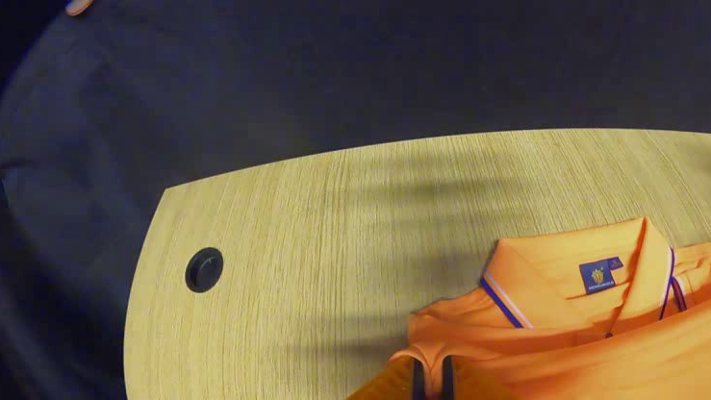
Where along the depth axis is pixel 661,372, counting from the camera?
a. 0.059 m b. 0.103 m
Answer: b.
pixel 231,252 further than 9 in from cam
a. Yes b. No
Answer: a.
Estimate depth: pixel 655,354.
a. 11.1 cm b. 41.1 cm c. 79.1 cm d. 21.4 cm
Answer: a.
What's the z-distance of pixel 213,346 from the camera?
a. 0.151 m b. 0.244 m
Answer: b.
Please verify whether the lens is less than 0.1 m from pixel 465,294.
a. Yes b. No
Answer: b.
